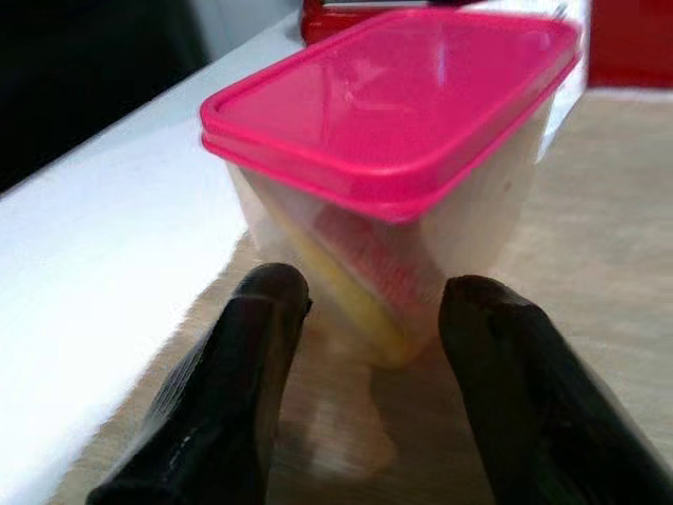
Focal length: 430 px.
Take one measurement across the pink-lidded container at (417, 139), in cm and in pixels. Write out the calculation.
True size ~ 9.5 cm
Edge pixels: (358, 25), (487, 272)
Size in the image = sqrt((487 - 358)**2 + (272 - 25)**2) = 279 px
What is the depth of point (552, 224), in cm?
14.9
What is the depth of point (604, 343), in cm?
11.3
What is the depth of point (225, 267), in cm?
15.5
